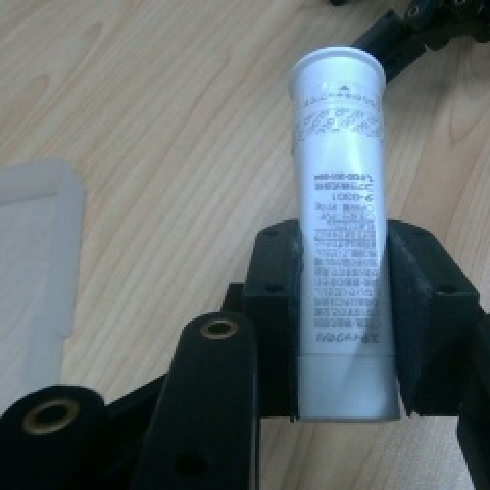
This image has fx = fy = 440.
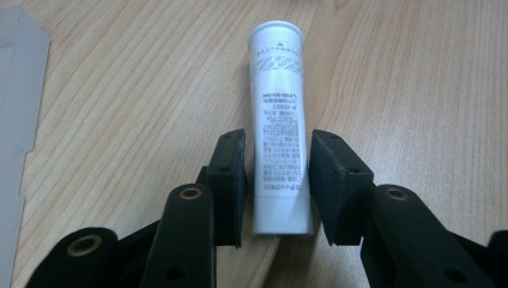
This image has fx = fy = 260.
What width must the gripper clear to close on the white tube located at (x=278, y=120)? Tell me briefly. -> 0.7 inches, roughly.
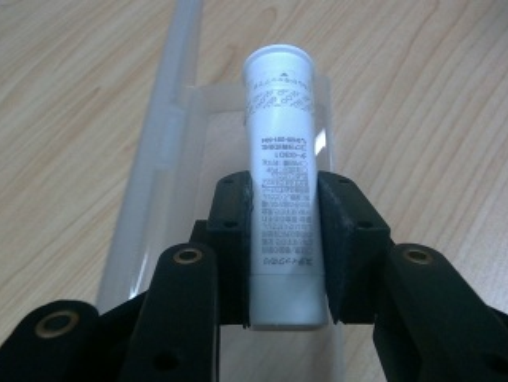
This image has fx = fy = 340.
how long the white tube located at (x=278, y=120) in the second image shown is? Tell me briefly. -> Estimated 3.2 inches.
